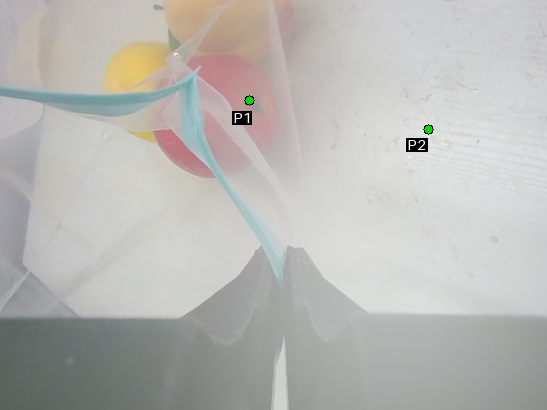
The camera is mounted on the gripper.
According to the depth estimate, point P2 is 8.4 inches from the camera.
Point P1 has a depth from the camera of 9.0 inches.
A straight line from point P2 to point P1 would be 4.1 inches long.
